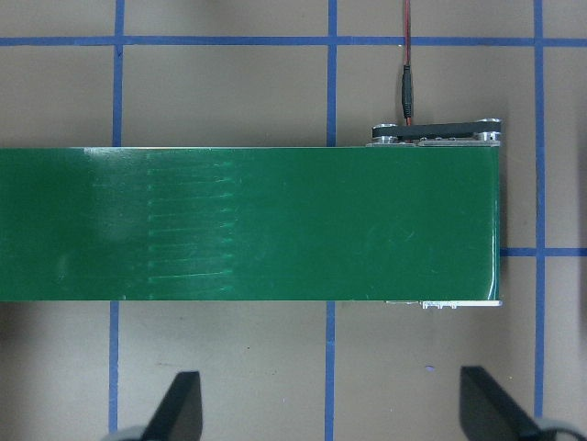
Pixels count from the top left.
A string stretched from point [301, 27] to point [112, 154] would measure 24.8 cm.
Along the camera's viewing axis, point [112, 154] is 41.1 cm out.
In the real scene, point [477, 63] and point [100, 211] are separated by 43.3 cm, point to point.
Measured from the camera, point [301, 27] is 47.5 cm away.
From the lens, point [275, 36] is about 47.5 cm away.
Along the camera's viewing axis, point [477, 63] is 47.7 cm out.
